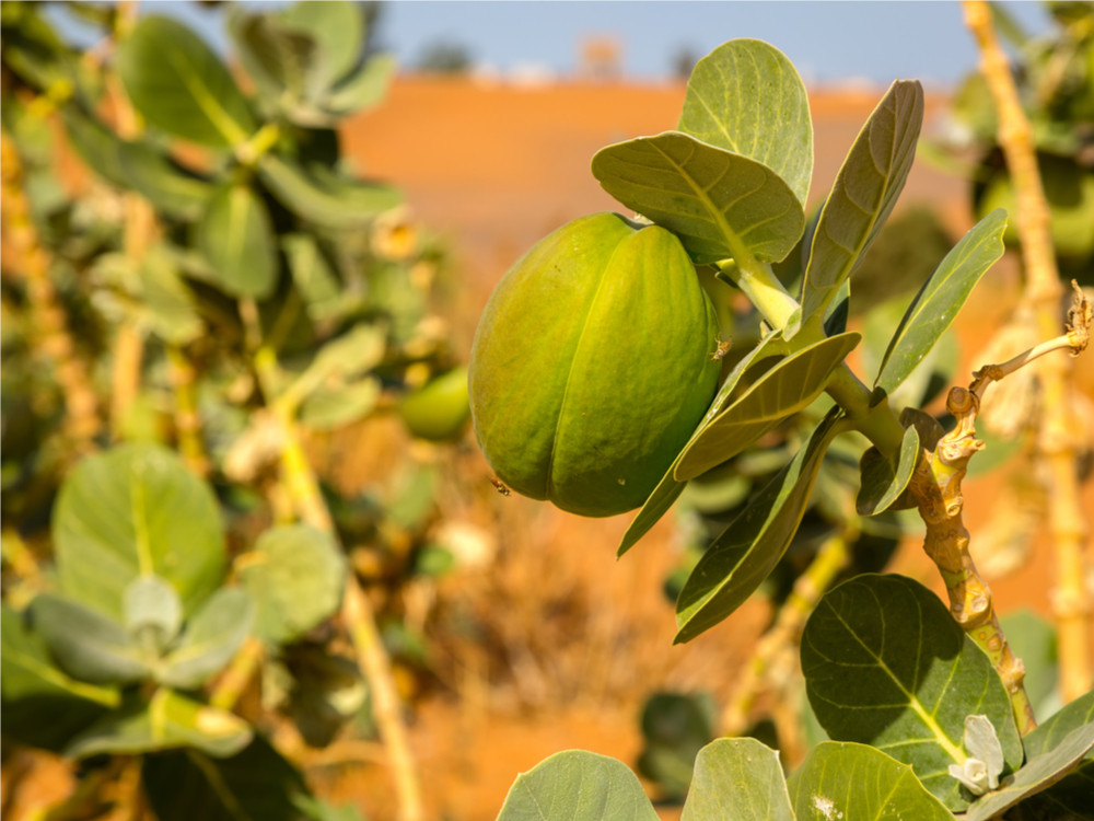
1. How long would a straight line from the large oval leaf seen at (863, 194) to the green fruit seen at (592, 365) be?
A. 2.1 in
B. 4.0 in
B.
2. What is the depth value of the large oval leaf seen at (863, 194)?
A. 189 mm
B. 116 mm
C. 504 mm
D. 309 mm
C.
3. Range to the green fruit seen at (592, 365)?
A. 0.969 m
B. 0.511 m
B.
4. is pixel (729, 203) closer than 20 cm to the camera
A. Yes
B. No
B.
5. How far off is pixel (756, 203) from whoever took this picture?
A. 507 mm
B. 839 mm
A.
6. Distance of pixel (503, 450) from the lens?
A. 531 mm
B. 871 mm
A.
